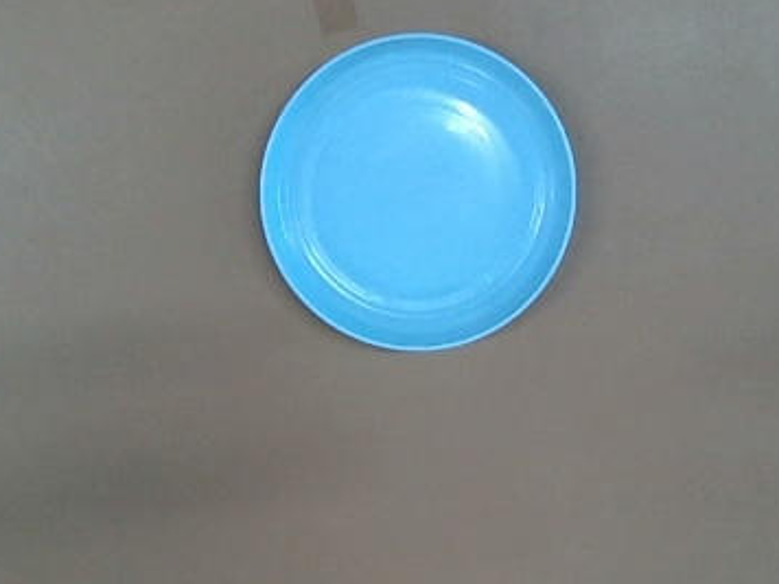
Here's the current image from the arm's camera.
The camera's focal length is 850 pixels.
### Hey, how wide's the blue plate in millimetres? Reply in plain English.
Side to side, the width of the blue plate is about 199 millimetres.

